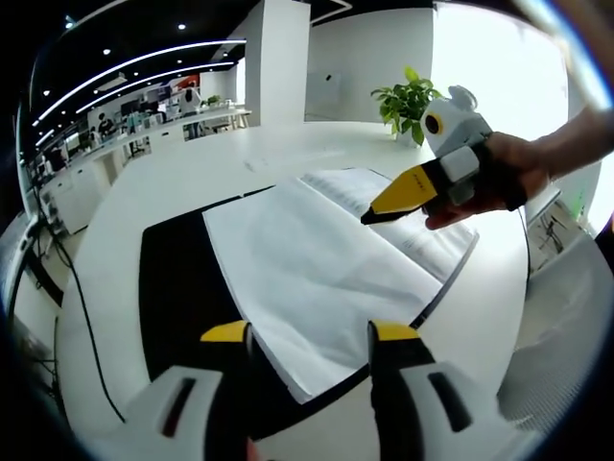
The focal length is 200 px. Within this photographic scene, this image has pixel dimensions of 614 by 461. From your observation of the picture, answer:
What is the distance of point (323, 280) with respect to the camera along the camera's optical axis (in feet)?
0.65

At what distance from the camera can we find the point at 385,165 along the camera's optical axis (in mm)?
503

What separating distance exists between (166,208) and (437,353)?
1.455ft

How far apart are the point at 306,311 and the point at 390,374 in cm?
12.0

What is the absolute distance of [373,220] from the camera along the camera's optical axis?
0.16 meters

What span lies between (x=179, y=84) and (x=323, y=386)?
310.40 inches

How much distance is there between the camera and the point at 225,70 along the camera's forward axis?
191.57 inches

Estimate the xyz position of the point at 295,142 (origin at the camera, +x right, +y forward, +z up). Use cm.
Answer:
(-4.7, 64.1, 29.9)

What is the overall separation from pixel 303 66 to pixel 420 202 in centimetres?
316.3

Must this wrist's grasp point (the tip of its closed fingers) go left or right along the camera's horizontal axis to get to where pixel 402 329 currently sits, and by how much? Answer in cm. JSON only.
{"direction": "right", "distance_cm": 4.4}

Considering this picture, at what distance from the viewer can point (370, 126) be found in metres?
1.15

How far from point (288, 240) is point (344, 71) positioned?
331.9cm

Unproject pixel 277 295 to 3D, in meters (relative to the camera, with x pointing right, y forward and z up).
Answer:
(-0.030, 0.183, -0.061)

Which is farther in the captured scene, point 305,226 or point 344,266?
point 305,226

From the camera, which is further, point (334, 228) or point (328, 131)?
point (328, 131)

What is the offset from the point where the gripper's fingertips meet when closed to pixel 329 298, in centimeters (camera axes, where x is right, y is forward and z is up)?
(1.5, 6.6, -0.5)

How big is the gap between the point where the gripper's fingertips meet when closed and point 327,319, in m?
0.05

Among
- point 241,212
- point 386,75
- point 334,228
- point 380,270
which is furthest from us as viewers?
point 386,75

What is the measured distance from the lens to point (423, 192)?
0.13 meters

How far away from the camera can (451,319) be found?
0.523 ft

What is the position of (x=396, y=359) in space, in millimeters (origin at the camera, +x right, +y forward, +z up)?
(35, 65, -52)

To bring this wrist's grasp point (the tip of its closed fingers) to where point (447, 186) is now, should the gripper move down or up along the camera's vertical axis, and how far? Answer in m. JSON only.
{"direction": "up", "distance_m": 0.092}

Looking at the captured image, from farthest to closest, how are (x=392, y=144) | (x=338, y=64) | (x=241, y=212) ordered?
(x=338, y=64)
(x=392, y=144)
(x=241, y=212)

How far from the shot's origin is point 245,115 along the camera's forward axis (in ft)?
7.03

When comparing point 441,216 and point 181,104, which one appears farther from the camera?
point 181,104

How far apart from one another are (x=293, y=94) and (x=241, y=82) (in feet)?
13.16

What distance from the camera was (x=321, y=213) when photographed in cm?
28.3
